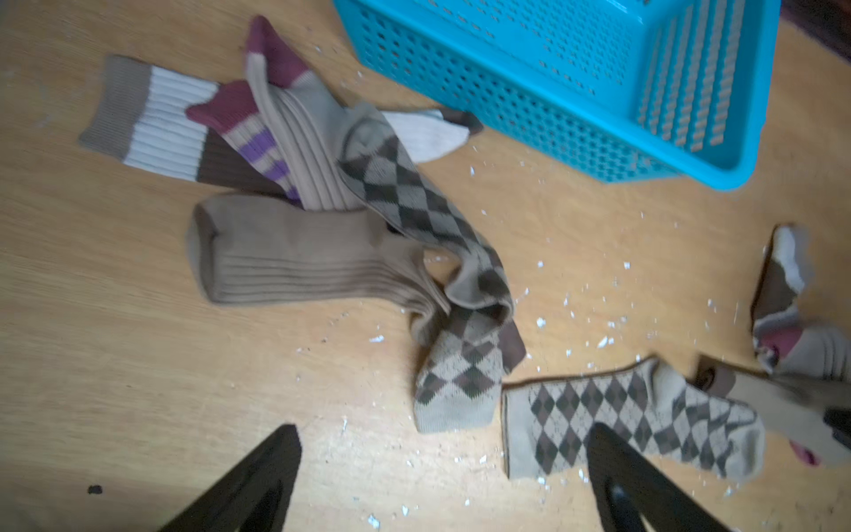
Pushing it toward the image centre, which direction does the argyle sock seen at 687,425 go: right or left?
left
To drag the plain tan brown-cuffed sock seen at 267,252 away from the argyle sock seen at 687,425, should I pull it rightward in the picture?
no
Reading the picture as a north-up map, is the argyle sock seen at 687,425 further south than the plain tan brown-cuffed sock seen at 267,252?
yes
